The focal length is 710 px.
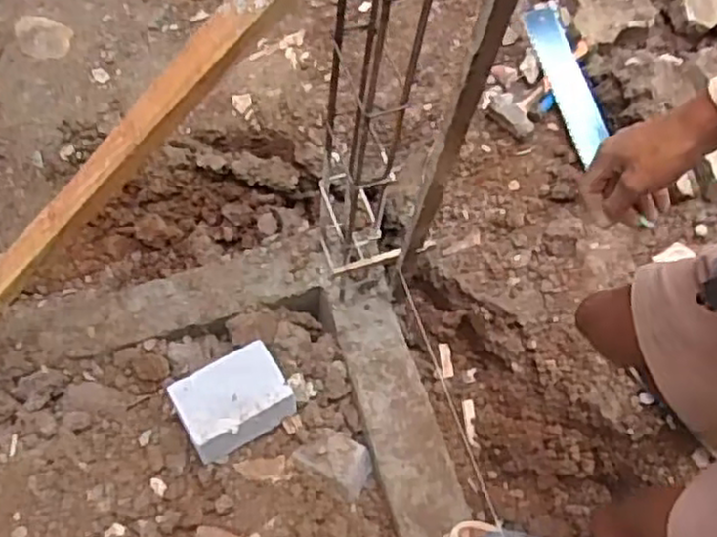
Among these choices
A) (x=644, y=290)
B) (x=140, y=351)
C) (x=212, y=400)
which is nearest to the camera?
(x=644, y=290)

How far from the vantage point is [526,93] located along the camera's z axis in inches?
57.81

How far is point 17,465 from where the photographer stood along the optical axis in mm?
1310

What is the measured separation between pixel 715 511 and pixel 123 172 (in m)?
0.83

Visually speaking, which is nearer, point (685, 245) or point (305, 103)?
point (685, 245)

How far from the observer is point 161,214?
59.97 inches

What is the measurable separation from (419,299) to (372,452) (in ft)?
1.09

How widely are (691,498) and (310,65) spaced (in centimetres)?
116.2

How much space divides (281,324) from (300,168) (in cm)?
33.3

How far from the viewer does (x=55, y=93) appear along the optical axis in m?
1.53

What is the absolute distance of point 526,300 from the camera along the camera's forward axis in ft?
4.45

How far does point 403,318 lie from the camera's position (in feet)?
4.93

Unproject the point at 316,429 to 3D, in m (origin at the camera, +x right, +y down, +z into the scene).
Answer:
(-0.081, 0.315, 1.401)

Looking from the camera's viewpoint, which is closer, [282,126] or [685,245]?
[685,245]

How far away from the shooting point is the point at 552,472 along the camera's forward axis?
134.0cm

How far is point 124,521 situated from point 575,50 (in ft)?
4.17

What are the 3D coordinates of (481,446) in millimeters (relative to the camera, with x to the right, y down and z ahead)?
(239, 348, 1393)

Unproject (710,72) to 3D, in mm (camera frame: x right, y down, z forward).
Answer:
(719, -400, 1457)

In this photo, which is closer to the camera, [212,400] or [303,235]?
[212,400]

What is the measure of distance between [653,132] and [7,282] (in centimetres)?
100.4

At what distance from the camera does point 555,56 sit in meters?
1.57

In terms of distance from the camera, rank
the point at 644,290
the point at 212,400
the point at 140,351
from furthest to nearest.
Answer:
the point at 140,351 > the point at 212,400 > the point at 644,290

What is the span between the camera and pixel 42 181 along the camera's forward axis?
1.52m
